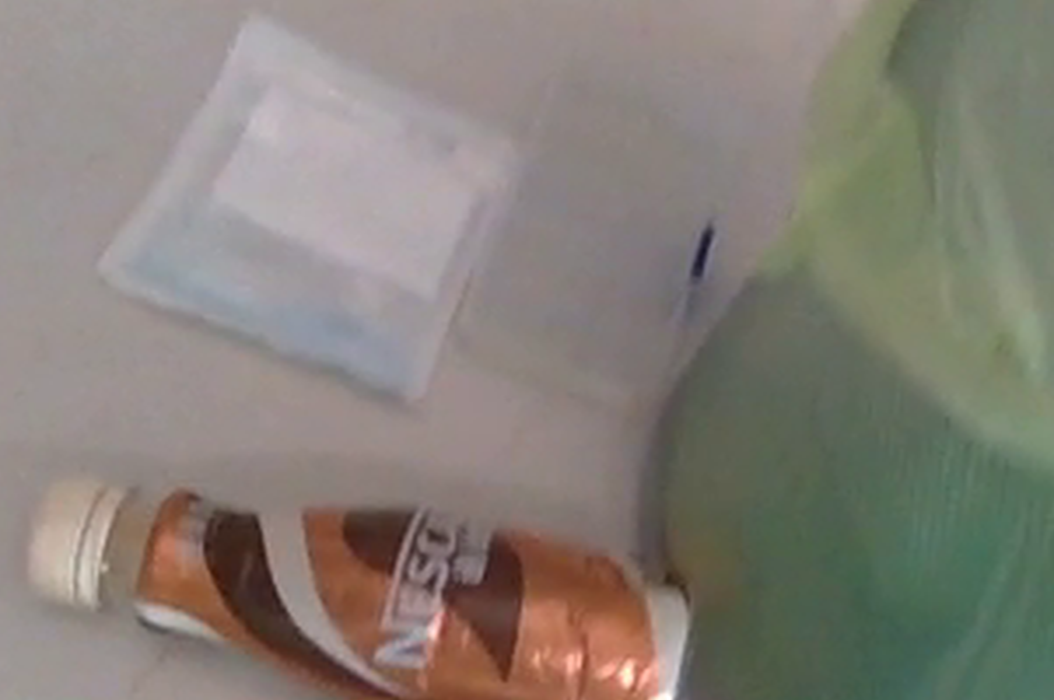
Q: If x were measured rightward from the left edge, which of the flat packet located at (x=313, y=208) and the image centre would have the higher x, the centre or the object?
A: the centre
Q: If the photo is cropped starting at the lower edge, would the brown bottle located at (x=383, y=621) be removed before the flat packet located at (x=313, y=208)?
A: yes
Q: Suppose the gripper picks items starting from the bottom of the frame and working up. Which of the flat packet located at (x=313, y=208) or the brown bottle located at (x=383, y=621) does it pick first?
A: the brown bottle
